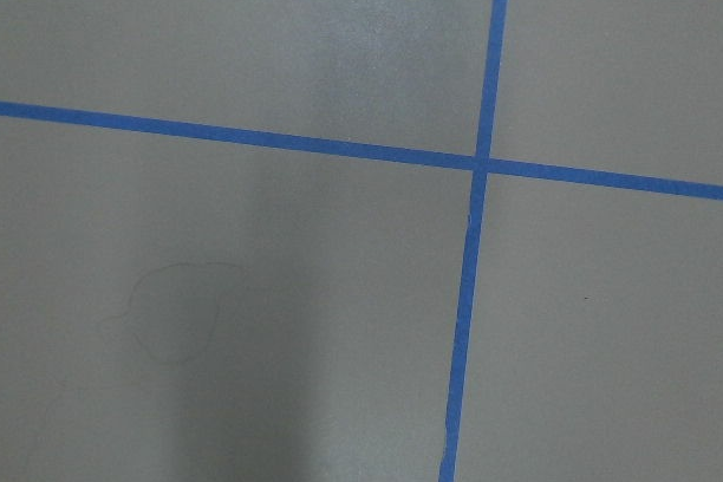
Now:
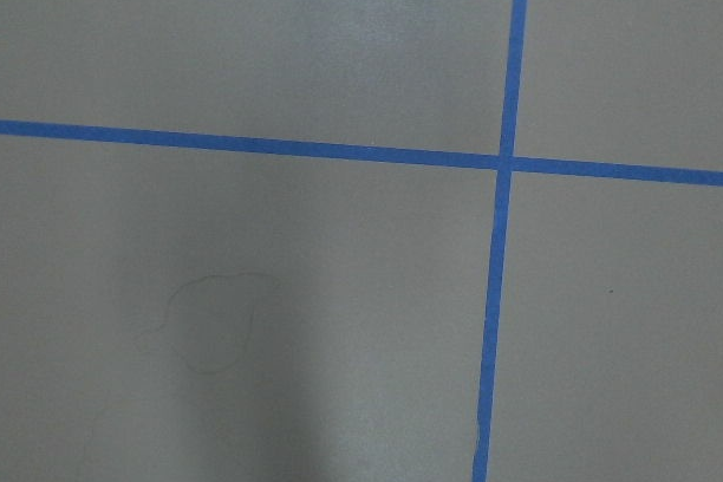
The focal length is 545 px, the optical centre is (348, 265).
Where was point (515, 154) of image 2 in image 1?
[491, 155]
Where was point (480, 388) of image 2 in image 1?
[449, 391]
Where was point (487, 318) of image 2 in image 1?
[458, 319]
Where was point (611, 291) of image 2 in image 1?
[585, 297]
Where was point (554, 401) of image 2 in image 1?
[525, 408]
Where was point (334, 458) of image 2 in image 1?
[296, 460]
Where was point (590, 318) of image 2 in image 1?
[563, 324]
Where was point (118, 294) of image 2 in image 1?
[83, 279]
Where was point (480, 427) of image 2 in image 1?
[447, 432]
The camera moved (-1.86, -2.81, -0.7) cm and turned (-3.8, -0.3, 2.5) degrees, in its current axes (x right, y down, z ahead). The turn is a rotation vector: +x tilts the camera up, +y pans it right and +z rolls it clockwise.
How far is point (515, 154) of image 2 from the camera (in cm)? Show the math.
Match in image 1: (491, 155)
Lens distortion: small
Corrected for the turn = (491, 155) rotated by (3.8, 0.3, -2.5) degrees = (491, 110)
Shift in y = 110 - 154 = -44 px
Pixels from centre = 110 - 265 = -155 px
Depth = (focal length · move down - pixels from centre · move ahead) / shift = (545 · (-2.81) - (-155) · (-0.7)) / (-44) = (-1531.45 - 108.5) / (-44) = -1639.95 / (-44) = 37.3 cm
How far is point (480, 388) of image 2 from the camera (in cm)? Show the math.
Match in image 1: (449, 391)
Lens distortion: small
Corrected for the turn = (449, 391) rotated by (3.8, 0.3, -2.5) degrees = (455, 349)
Shift in y = 349 - 388 = -39 px
Pixels from centre = 349 - 265 = 84 px
Depth = (focal length · move down - pixels from centre · move ahead) / shift = (545 · (-2.81) - 84 · (-0.7)) / (-39) = (-1531.45 - (-58.8)) / (-39) = -1472.65 / (-39) = 37.8 cm
